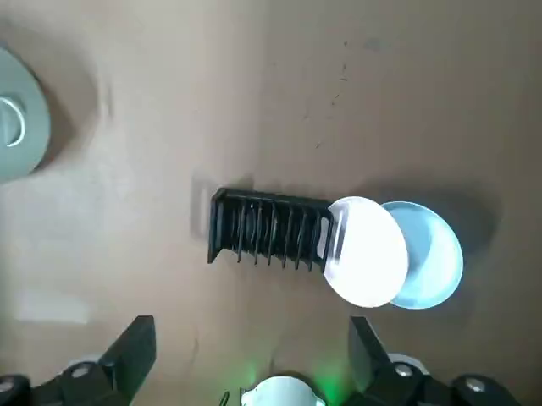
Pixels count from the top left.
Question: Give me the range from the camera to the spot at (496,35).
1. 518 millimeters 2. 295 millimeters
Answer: 1.

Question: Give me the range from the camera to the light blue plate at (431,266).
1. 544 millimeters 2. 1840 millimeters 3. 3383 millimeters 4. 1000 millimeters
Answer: 1.

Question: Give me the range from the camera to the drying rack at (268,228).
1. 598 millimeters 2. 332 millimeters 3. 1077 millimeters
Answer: 1.

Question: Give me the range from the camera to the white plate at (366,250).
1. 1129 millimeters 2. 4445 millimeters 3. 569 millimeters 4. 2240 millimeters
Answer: 3.

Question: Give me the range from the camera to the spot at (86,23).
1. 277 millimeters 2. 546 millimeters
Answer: 2.

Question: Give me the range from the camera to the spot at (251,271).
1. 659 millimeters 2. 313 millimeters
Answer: 1.

